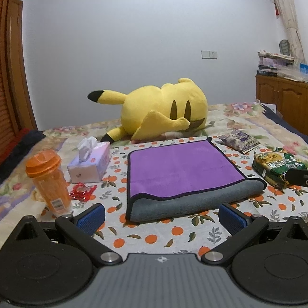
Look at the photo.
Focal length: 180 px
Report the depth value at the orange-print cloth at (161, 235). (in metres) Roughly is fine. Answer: Maybe 0.28 m.
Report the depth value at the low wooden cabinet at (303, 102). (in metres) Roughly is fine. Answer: The low wooden cabinet at (303, 102) sits about 1.03 m away.
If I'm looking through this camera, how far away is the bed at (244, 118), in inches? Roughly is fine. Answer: The bed at (244, 118) sits about 35 in away.
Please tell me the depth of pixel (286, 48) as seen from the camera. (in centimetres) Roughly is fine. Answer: The camera is 133 cm from pixel (286, 48).
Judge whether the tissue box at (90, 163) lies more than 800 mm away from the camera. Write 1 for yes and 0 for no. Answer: 0
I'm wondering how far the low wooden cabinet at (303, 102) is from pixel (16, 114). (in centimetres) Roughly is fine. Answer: The distance is about 202 cm.
